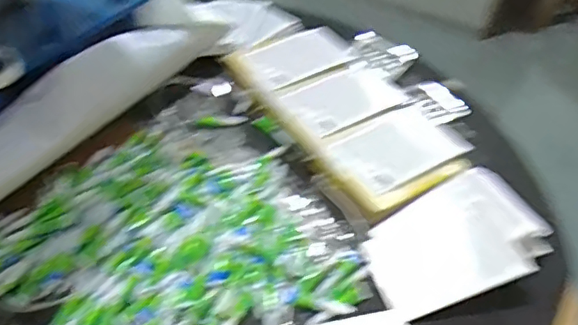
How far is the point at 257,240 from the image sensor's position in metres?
0.695

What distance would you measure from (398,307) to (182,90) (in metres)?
0.537

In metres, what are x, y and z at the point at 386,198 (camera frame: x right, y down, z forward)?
(0.132, 0.049, 0.735)

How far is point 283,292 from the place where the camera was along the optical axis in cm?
65.3

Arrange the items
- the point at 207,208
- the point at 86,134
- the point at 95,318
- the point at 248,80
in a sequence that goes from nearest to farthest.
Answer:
1. the point at 95,318
2. the point at 207,208
3. the point at 86,134
4. the point at 248,80

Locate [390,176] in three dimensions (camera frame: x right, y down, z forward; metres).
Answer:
(0.141, 0.019, 0.757)

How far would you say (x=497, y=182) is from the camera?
0.734 meters

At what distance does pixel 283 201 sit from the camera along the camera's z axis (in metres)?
0.750

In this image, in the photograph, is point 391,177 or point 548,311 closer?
point 548,311

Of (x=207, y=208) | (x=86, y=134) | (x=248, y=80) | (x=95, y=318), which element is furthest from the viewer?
(x=248, y=80)

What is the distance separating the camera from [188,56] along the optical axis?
2.961 ft

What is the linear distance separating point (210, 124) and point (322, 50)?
246 mm

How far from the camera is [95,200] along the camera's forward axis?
70.6cm

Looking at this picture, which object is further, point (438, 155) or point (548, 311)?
point (438, 155)

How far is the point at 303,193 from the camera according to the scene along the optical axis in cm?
76.6

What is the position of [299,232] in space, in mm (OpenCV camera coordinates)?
(14, 92, 711)

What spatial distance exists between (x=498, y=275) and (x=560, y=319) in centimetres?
9.6

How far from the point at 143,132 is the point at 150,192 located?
14.5cm

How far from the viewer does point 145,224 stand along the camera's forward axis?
2.256 feet

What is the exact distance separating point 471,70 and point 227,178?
191.9 centimetres

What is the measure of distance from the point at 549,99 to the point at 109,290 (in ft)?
7.201

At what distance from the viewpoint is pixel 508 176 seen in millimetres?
765
